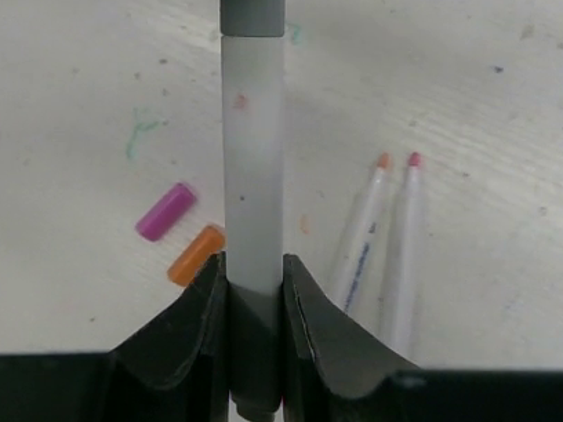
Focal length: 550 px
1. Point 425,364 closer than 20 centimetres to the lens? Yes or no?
No.
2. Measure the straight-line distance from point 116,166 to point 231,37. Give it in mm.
I'd say 193 millimetres.
